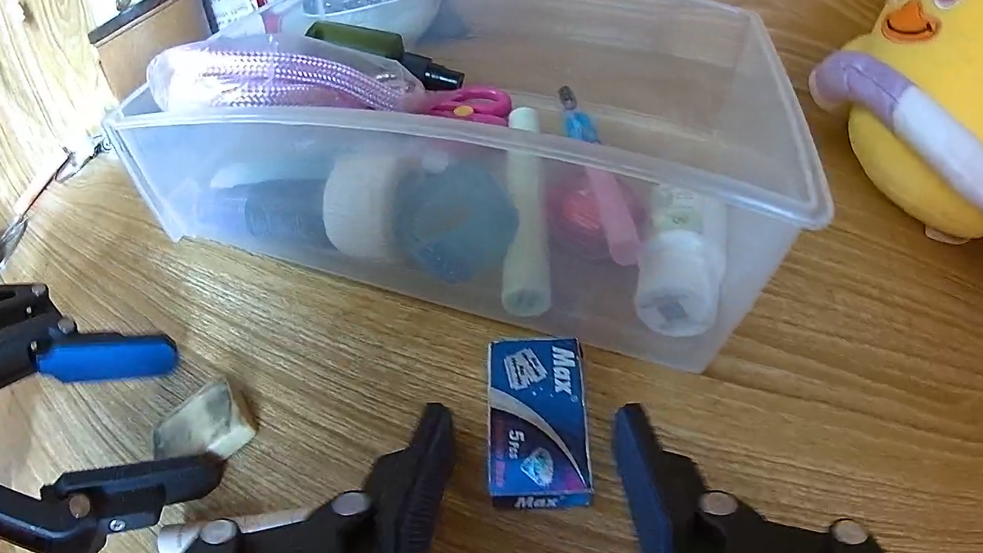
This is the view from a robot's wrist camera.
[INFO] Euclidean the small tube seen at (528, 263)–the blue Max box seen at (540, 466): 5 centimeters
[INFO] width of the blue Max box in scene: 3 centimeters
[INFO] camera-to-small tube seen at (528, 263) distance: 12 centimeters
